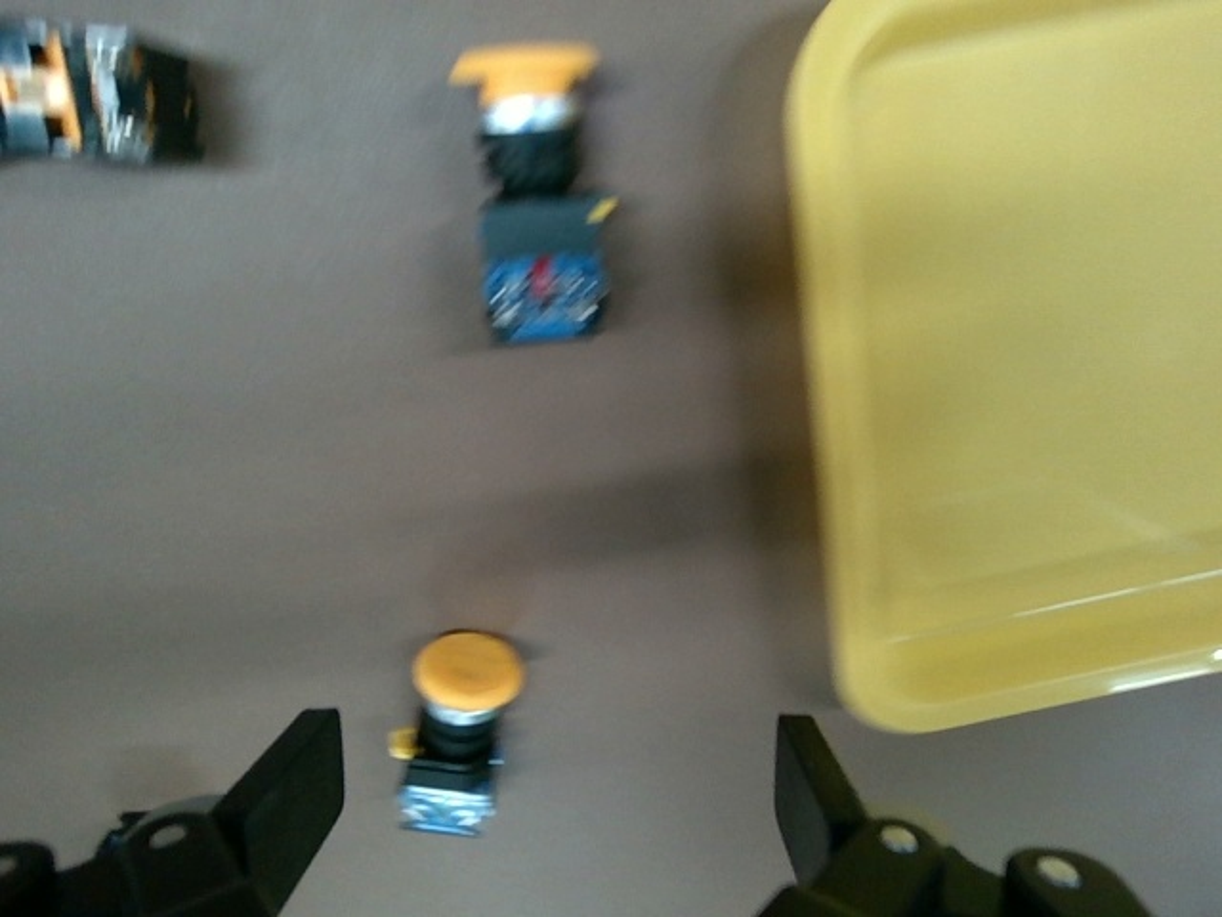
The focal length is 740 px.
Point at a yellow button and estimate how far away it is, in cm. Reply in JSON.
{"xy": [468, 669], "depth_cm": 27.7}
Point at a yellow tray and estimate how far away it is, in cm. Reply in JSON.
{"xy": [1007, 161], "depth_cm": 24.0}
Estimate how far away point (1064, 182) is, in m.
0.24
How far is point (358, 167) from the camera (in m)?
0.23
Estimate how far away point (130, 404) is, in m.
0.25
